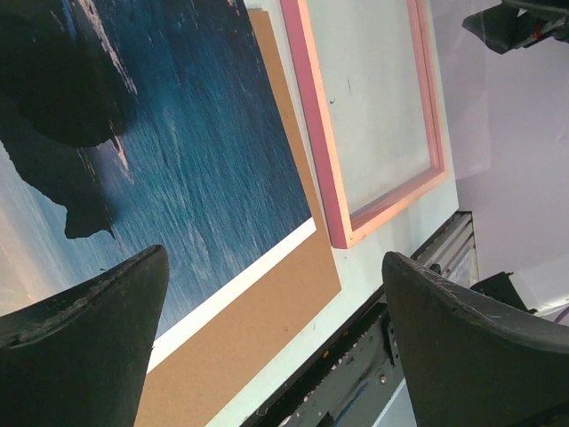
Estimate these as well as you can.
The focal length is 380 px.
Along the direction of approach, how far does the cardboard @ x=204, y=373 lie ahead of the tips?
Roughly 15 mm
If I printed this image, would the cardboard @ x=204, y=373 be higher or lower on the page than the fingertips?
Lower
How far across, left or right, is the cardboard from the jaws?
Left: 56 mm
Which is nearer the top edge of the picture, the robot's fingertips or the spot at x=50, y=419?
The robot's fingertips
